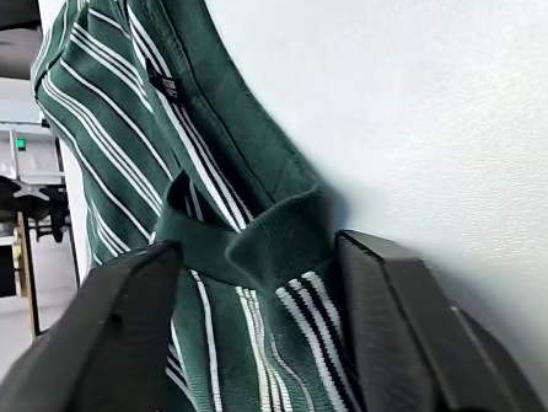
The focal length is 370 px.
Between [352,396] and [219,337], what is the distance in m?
0.052

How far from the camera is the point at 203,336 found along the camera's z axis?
12.5 cm

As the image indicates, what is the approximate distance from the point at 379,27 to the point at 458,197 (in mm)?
45

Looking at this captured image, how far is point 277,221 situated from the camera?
0.095 m

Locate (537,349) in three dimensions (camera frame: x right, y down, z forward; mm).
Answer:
(50, 27, 74)

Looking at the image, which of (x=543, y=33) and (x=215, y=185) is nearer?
(x=543, y=33)

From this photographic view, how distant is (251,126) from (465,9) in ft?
0.202

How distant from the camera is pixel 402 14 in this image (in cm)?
9.1

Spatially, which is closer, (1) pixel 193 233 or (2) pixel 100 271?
(2) pixel 100 271

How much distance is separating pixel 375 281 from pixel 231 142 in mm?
73

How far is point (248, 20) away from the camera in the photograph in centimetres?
13.5

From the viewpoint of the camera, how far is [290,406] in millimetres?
101

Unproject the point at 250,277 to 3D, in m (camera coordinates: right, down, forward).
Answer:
(-0.007, 0.020, 0.103)

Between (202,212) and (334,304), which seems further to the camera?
(202,212)

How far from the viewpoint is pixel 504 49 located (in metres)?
0.078

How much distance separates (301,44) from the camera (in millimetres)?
115

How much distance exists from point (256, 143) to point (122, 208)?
10.1 cm

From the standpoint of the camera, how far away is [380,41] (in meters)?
0.095

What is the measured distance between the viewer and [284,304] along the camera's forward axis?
92 mm

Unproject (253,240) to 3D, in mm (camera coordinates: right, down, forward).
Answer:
(-5, 9, 95)

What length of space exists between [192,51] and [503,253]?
130 millimetres
